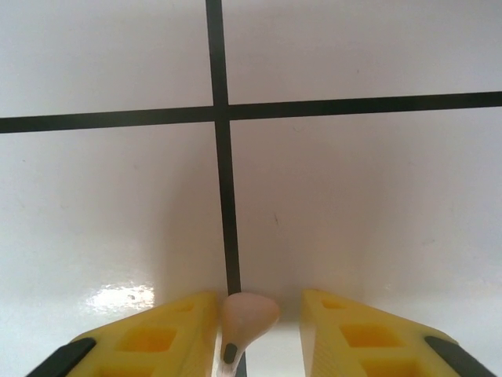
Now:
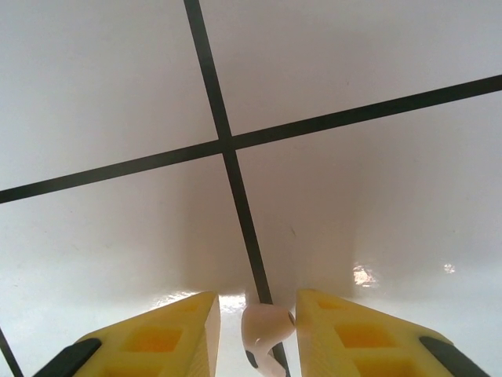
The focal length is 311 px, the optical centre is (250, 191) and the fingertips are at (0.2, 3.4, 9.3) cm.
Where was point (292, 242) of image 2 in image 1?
[273, 230]
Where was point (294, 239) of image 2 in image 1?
[276, 228]
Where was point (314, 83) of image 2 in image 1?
[325, 64]
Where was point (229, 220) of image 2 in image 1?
[209, 198]
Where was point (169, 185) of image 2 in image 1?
[149, 148]
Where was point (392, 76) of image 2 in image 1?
[400, 73]
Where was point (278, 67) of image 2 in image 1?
[292, 38]
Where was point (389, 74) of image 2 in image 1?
[399, 70]
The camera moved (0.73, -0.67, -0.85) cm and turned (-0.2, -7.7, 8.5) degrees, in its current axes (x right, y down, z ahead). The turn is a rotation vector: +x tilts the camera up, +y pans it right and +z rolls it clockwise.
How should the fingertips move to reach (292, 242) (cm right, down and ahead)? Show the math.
In image 1: (273, 230)
Lens distortion: small
With the camera's turn undone = (273, 230) rotated by (0.2, 7.7, -8.5) degrees = (321, 223)
Disparity in x = 321 - 292 = 29 px
Pixels from centre = 321 - 250 = 71 px
Depth = (focal length × move right - pixels from centre × move ahead) / disparity = (311 × 0.73 - 71 × (-0.85)) / 29 = (227.03 - (-60.35)) / 29 = 287.38 / 29 = 9.9 cm
Right of the camera = (x - centre x) × depth / focal length = (292 - 250) × 9.9 / 311 = 1.3 cm
Down from the camera = (y - centre y) × depth / focal length = (242 - 191) × 9.9 / 311 = 1.6 cm
From the fingertips = (right, down, depth) - fingertips = (1.3, 1.6, 9.9) - (0.2, 3.4, 9.3) = (1.1, -1.8, 0.6) cm
Would closing now pinch that exact spot? maybe
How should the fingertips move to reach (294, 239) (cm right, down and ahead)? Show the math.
In image 1: (276, 228)
Lens distortion: small
With the camera's turn undone = (276, 228) rotated by (0.2, 7.7, -8.5) degrees = (324, 220)
Disparity in x = 324 - 294 = 30 px
Pixels from centre = 324 - 250 = 74 px
Depth = (focal length × move right - pixels from centre × move ahead) / disparity = (311 × 0.73 - 74 × (-0.85)) / 30 = (227.03 - (-62.9)) / 30 = 289.93 / 30 = 9.7 cm
Right of the camera = (x - centre x) × depth / focal length = (294 - 250) × 9.7 / 311 = 1.4 cm
Down from the camera = (y - centre y) × depth / focal length = (239 - 191) × 9.7 / 311 = 1.5 cm
From the fingertips = (right, down, depth) - fingertips = (1.4, 1.5, 9.7) - (0.2, 3.4, 9.3) = (1.2, -1.9, 0.4) cm
Would closing now pinch that exact spot? maybe
